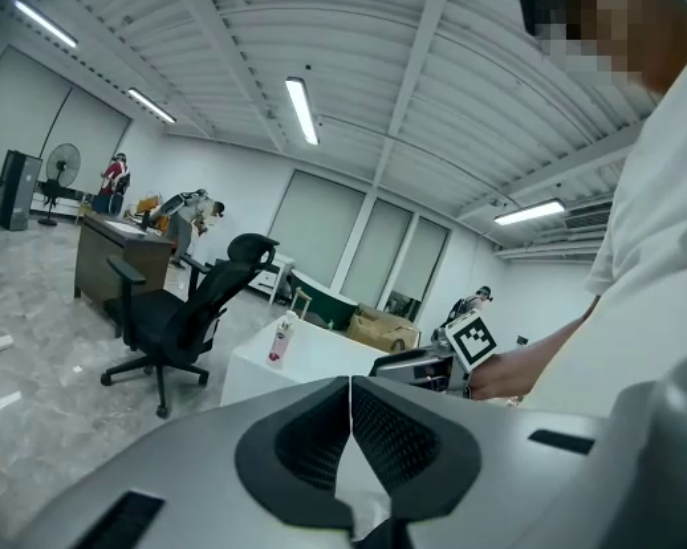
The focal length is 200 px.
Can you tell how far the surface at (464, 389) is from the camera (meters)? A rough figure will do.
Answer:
0.23 meters
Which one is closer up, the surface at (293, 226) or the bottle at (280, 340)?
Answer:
the bottle at (280, 340)
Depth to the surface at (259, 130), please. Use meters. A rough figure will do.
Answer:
3.20 meters
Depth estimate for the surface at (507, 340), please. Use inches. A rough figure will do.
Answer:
117 inches
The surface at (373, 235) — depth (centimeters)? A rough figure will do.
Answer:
381 centimeters
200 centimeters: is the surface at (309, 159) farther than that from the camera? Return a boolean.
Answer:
true
